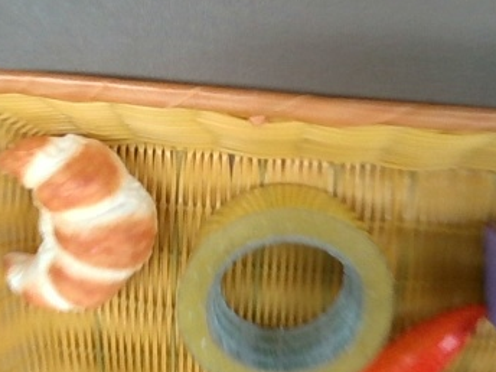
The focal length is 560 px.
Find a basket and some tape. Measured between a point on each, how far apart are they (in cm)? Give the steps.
Basket: at (426, 172), depth ≈ 31.1 cm
Tape: at (303, 359), depth ≈ 31.5 cm
Offset across the image ≈ 12.5 cm
Depth offset = 31.5 − 31.1 = 0.4 cm
Total distance = √(offset across the image² + depth offset²) = √(12.5² + 0.4²) = 12.5 cm
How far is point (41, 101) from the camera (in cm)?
26.0
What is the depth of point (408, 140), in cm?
26.5
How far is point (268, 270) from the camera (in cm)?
33.9
